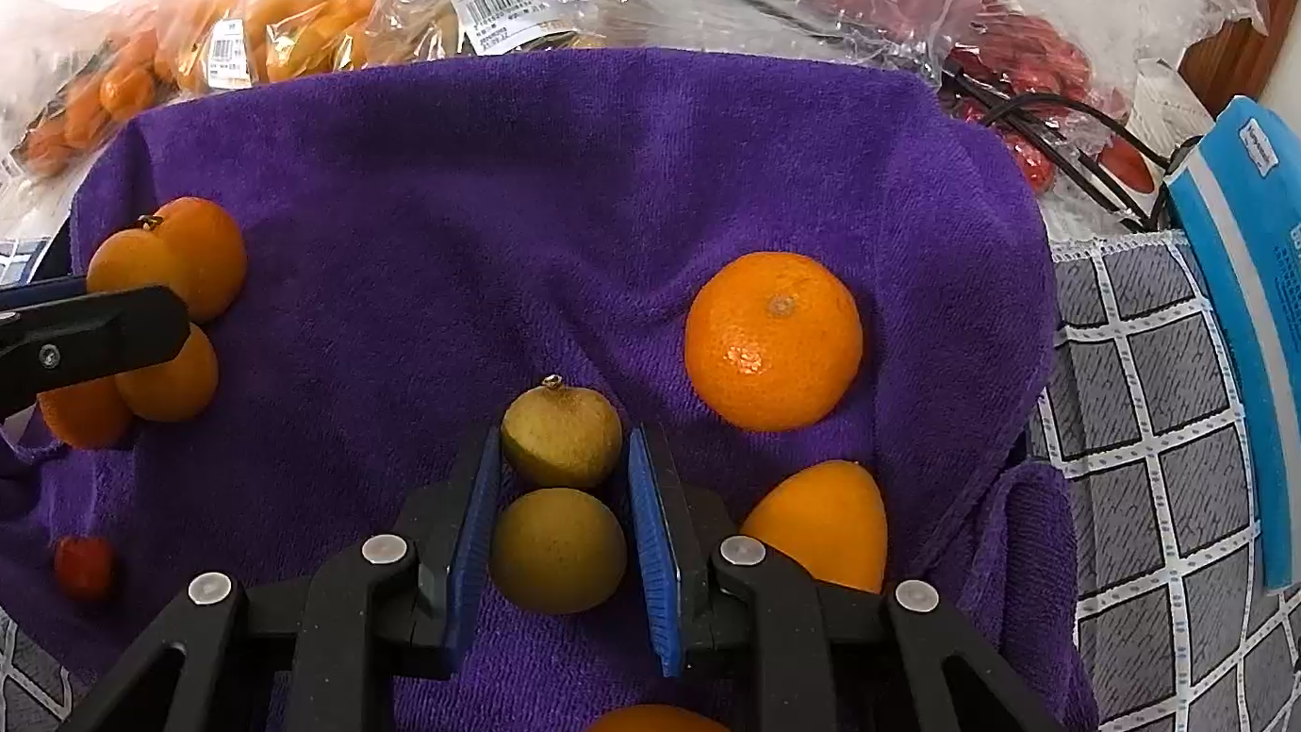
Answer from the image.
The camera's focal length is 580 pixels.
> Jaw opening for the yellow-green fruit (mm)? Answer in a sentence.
The width across the yellow-green fruit works out to 25 millimetres.
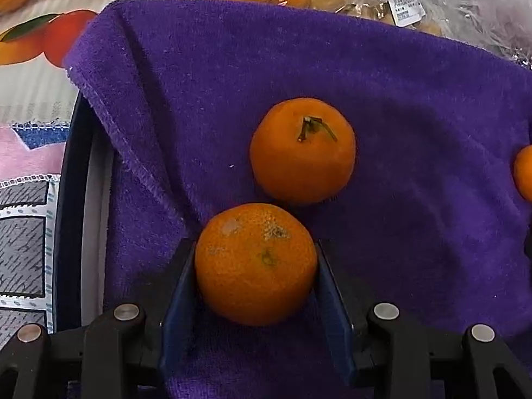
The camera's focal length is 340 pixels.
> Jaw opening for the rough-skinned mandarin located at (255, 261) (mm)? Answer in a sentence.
The width across the rough-skinned mandarin located at (255, 261) works out to 39 millimetres.
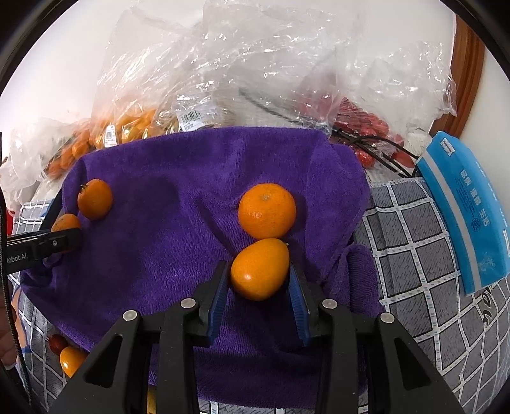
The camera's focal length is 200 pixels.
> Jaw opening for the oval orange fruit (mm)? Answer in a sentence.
The width across the oval orange fruit works out to 31 millimetres.
